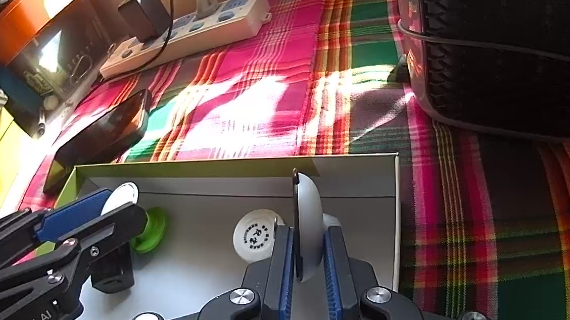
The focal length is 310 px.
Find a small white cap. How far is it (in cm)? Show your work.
Position in the image: (255, 229)
Edges: (245, 261), (266, 209)
Size in the image = √((266 − 245)² + (261 − 209)²) = 56 px
Real size ≈ 2.6 cm
Distance = focal length × real size ÷ size in the image = 310 × 2.6 ÷ 56 = 14.4 cm
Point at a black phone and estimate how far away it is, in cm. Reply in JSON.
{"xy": [103, 141], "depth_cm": 25.8}
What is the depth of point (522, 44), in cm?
10.0
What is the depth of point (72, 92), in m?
0.434
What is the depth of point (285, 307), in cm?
7.4
